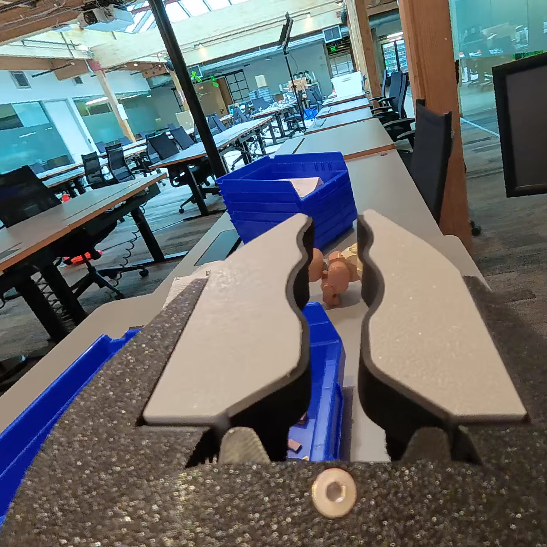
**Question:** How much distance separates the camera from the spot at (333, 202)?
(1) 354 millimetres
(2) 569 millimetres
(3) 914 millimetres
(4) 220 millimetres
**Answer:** 3

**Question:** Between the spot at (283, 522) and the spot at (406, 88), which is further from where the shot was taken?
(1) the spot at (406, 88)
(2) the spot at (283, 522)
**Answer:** 1

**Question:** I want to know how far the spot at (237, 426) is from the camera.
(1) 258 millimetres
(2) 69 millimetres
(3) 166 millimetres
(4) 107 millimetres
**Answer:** 2

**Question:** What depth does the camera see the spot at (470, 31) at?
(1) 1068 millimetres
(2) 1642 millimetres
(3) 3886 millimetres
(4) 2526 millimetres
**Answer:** 3

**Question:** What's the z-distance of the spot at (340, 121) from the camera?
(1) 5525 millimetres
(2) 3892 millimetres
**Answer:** 2

